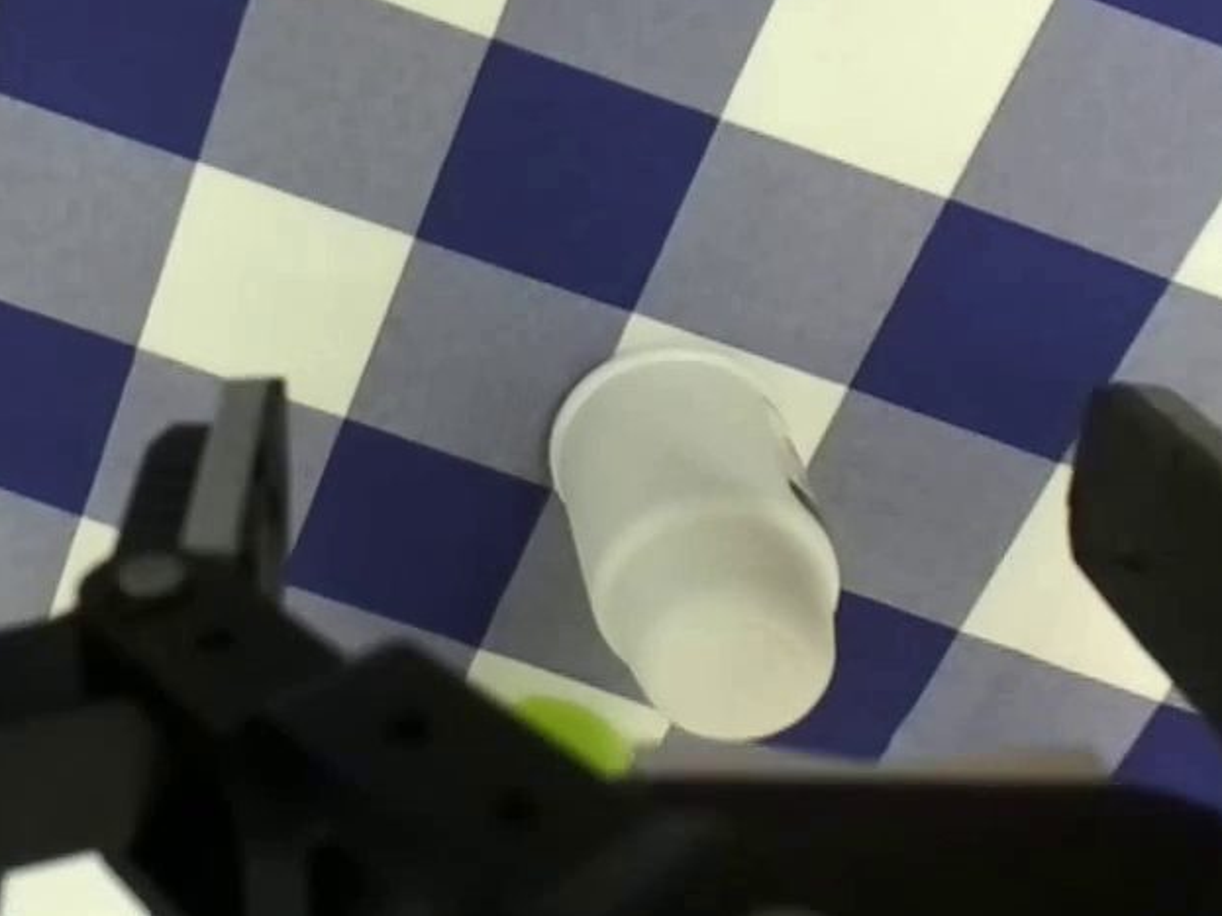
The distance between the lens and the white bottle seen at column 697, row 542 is 22.5 centimetres.
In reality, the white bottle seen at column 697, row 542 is 3.9 centimetres wide.
